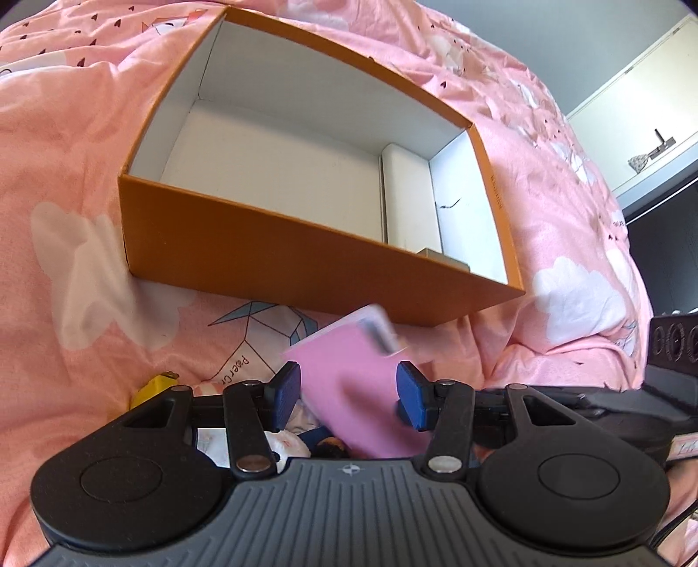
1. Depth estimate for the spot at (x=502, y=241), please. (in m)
The spot at (x=502, y=241) sits about 0.256 m away.
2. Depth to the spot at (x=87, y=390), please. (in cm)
Roughly 13.4 cm from the viewpoint.
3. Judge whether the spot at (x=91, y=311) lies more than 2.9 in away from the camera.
yes
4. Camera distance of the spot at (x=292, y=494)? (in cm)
Roughly 5.2 cm from the viewpoint.
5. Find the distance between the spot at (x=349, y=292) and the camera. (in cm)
The spot at (x=349, y=292) sits about 21.5 cm away.
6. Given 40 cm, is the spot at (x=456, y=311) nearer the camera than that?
yes
